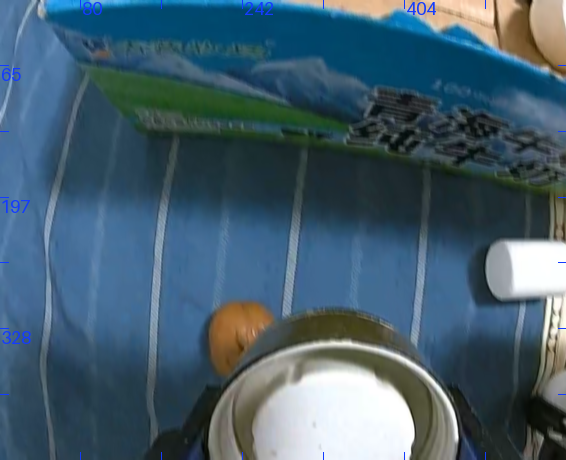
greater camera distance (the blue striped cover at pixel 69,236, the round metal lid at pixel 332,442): the blue striped cover
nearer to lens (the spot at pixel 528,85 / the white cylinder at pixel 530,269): the spot at pixel 528,85
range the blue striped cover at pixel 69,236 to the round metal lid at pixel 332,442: 17.8 cm
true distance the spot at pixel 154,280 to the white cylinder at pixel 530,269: 19.2 cm
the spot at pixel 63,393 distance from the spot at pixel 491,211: 26.6 cm
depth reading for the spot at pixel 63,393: 18.6 cm
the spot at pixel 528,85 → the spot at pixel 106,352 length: 21.8 cm
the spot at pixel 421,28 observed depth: 8.2 cm
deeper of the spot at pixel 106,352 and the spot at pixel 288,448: the spot at pixel 106,352
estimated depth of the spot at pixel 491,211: 20.0 cm
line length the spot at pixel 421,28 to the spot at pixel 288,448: 10.8 cm
